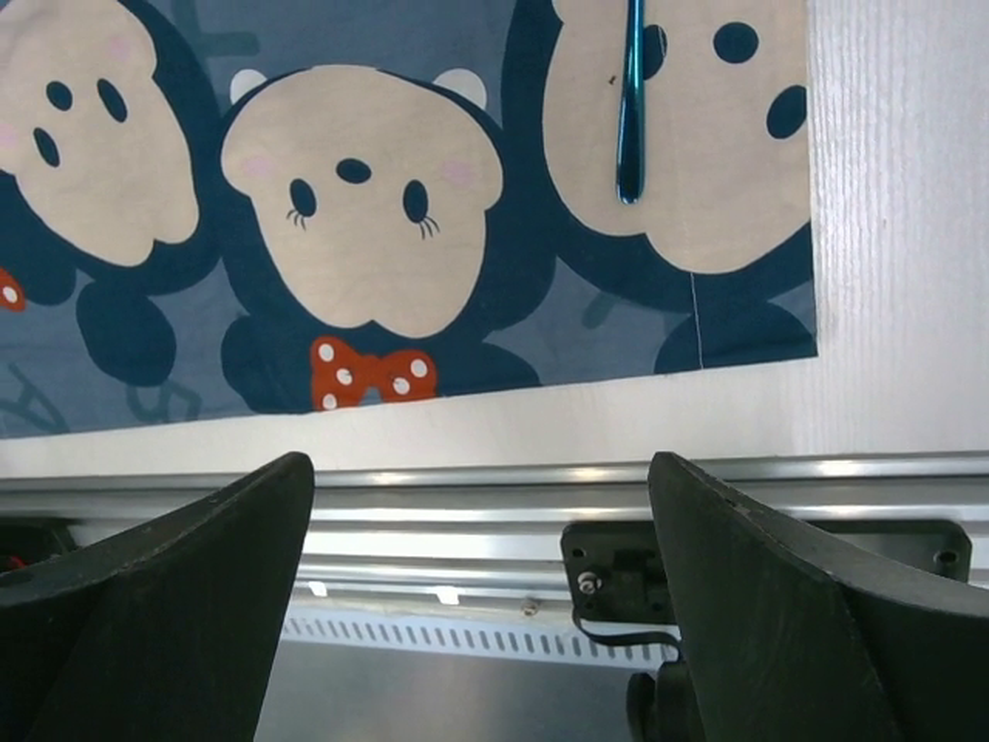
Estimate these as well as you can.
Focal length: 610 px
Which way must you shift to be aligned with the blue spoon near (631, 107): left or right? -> Right.
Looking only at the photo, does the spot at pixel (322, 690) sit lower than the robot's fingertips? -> Yes.
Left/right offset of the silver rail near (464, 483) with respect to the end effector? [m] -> Left 0.014m.
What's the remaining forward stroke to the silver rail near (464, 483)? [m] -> 0.102m.
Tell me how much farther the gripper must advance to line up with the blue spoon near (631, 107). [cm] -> 15.6cm.
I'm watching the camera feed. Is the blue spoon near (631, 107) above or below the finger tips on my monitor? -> Above.
